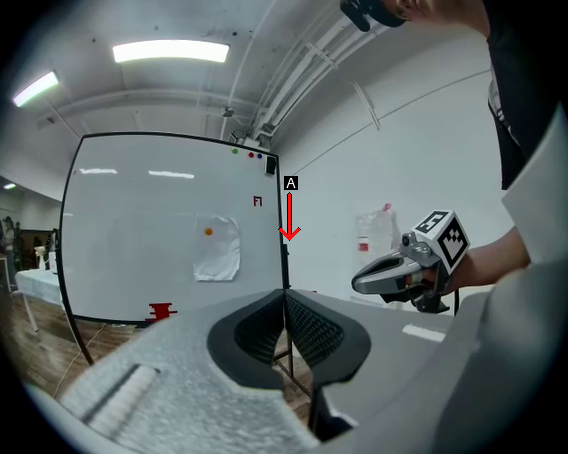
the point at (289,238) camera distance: 211.6 cm
